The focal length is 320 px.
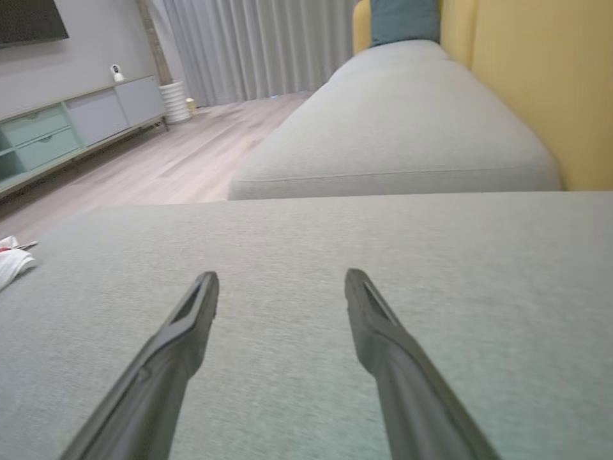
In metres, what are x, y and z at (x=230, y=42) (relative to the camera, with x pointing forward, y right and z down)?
(3.440, -0.821, -2.002)

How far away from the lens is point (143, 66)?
3.047m

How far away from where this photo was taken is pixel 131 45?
9.511 ft

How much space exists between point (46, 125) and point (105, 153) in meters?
0.749

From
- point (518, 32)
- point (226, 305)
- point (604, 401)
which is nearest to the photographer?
point (604, 401)

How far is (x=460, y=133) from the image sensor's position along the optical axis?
0.545 m

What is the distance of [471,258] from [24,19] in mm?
2990

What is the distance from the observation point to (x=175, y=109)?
313.0 centimetres

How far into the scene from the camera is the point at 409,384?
6.7cm

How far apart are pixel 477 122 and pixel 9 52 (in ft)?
9.179

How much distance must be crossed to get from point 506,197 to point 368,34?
2.485m

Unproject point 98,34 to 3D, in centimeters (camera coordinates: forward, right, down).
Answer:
(256.9, -174.5, -165.4)

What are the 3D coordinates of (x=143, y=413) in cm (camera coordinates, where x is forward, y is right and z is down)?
(5.5, -3.1, 3.5)

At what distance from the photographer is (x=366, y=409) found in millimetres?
149

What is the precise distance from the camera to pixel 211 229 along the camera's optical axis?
0.346 meters

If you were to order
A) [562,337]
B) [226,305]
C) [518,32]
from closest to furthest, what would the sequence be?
[562,337], [226,305], [518,32]

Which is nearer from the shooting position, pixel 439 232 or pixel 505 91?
pixel 439 232

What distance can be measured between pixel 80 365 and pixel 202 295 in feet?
0.596

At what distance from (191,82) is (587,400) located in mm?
4306

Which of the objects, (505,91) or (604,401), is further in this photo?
(505,91)

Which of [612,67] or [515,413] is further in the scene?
[612,67]

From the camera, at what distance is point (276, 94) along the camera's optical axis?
3.611 metres

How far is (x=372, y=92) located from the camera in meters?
0.876
